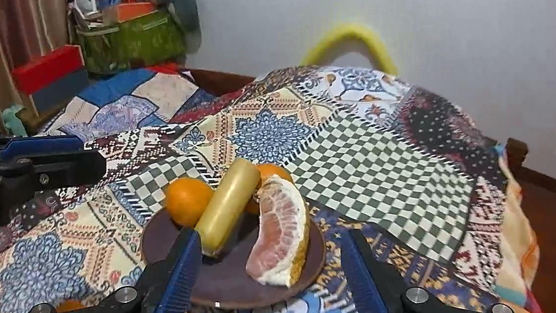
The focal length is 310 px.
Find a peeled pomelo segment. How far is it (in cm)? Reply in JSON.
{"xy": [276, 259], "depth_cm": 27.7}
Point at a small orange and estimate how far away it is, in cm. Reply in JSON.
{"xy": [268, 170], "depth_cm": 35.2}
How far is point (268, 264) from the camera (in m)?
0.276
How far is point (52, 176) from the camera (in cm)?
11.8
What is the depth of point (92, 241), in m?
0.304
